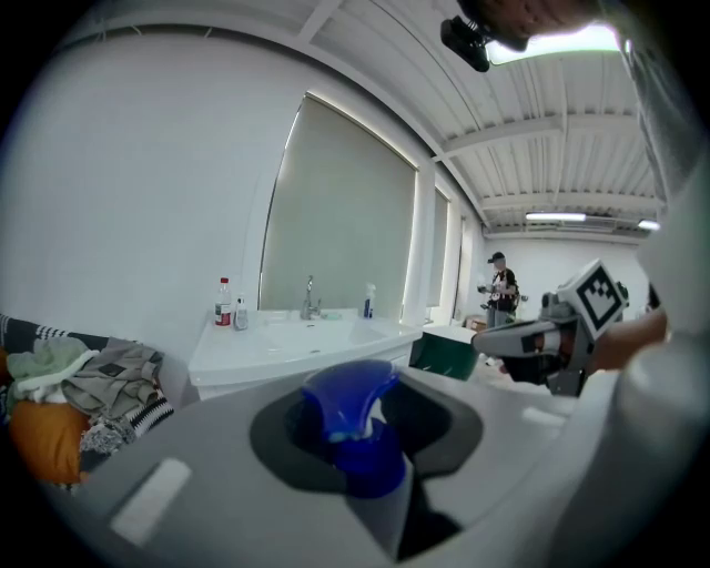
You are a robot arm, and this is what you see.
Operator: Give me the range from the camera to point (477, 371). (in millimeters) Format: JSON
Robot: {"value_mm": 1840}
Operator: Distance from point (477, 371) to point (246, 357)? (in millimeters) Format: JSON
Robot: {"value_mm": 2607}
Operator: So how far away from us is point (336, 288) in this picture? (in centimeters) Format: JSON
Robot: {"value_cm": 134.0}
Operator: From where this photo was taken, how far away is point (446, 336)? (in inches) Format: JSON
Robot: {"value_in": 49.8}
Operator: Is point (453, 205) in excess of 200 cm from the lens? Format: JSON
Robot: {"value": true}
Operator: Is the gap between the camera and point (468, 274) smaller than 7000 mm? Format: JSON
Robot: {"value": true}
